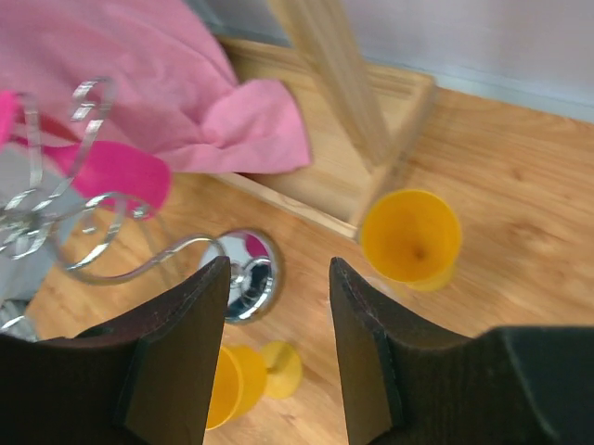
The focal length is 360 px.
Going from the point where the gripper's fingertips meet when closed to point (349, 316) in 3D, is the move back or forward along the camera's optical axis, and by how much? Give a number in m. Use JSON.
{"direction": "back", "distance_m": 0.048}

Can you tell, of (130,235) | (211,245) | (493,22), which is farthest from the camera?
(130,235)

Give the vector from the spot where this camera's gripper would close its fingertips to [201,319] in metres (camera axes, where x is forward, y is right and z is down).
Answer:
(-0.043, -0.021, 0.010)

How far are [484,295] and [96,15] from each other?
62.1 centimetres

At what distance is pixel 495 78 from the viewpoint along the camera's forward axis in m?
0.479

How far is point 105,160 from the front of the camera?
370mm

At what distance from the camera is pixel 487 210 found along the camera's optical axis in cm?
44.2

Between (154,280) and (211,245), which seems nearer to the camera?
(211,245)

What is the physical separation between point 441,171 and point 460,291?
157mm

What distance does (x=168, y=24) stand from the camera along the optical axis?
1.831ft

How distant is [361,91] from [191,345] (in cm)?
30.8

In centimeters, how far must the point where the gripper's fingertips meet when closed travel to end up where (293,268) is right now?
38.1

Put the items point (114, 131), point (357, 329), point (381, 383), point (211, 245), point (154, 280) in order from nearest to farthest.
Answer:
point (381, 383) < point (357, 329) < point (114, 131) < point (211, 245) < point (154, 280)

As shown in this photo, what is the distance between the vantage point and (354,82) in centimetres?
32.6

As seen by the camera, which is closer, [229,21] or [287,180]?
[287,180]

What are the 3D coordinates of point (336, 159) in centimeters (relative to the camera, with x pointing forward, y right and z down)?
(54.0, 6.3, -9.0)

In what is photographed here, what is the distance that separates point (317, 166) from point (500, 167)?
0.803 ft

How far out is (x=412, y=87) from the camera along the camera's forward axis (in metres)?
0.483

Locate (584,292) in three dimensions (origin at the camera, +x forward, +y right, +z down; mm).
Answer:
(382, 310, 78)

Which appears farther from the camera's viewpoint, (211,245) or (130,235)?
(130,235)

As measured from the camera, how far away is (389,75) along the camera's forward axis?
0.490 m

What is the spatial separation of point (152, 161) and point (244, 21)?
0.405 m

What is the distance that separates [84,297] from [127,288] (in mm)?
110

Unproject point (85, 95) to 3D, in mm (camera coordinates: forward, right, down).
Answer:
(464, -271, -162)

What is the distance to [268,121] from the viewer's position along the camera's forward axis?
0.583 m

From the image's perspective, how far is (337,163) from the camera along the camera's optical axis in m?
0.538

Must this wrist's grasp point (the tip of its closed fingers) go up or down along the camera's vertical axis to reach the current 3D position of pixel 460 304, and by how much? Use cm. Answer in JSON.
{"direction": "down", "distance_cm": 8.1}
